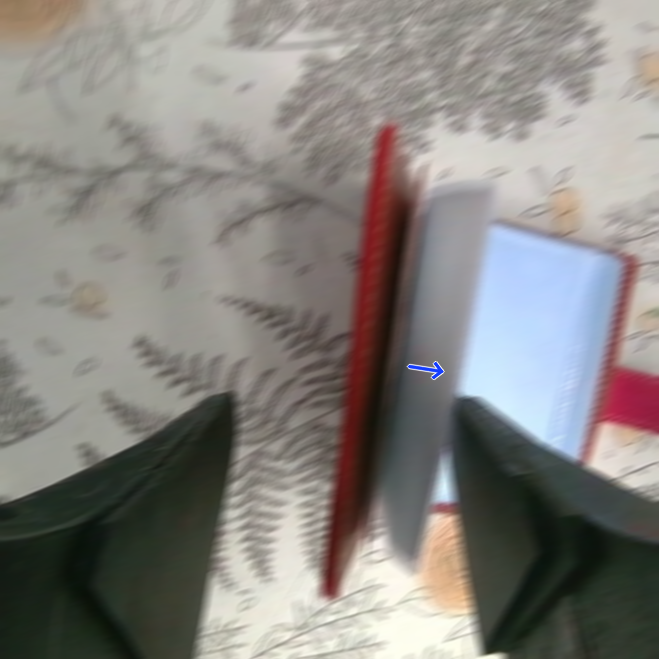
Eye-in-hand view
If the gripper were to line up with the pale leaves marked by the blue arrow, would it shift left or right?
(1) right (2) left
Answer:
(1) right
